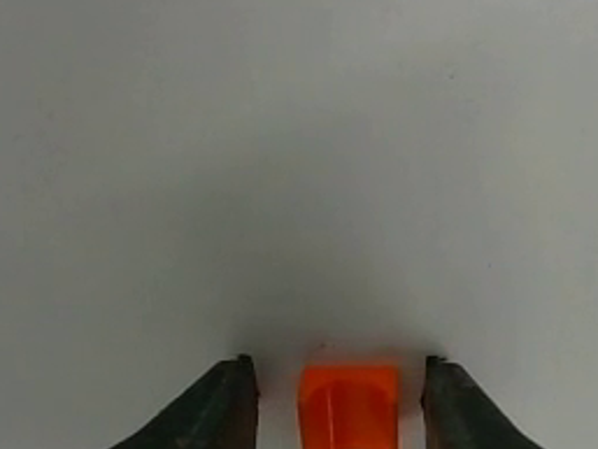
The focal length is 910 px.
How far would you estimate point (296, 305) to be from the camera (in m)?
0.143

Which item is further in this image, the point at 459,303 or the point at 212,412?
the point at 459,303

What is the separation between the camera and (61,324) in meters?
0.149

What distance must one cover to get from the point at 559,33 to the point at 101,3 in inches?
2.41

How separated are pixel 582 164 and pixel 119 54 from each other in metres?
0.066

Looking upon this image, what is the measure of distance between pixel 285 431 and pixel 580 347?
2.03 inches

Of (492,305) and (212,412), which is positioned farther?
(492,305)

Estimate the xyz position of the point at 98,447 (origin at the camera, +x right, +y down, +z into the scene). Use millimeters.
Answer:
(-34, 39, 160)

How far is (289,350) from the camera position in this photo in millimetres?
147

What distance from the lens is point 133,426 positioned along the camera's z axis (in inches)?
6.18

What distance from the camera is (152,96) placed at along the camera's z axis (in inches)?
5.12

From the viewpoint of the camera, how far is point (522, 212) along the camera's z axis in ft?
0.435

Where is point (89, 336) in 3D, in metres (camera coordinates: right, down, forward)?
(-0.033, 0.018, 0.149)

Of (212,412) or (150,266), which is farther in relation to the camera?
(150,266)

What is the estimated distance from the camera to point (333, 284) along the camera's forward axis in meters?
0.141

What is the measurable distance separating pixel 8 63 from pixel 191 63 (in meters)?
0.025

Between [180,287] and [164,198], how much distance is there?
0.015m

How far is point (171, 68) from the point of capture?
0.420ft

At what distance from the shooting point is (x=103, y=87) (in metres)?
0.130

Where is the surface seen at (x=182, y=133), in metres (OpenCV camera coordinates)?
(-0.016, -0.013, 0.132)

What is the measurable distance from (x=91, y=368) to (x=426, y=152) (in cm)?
6.6
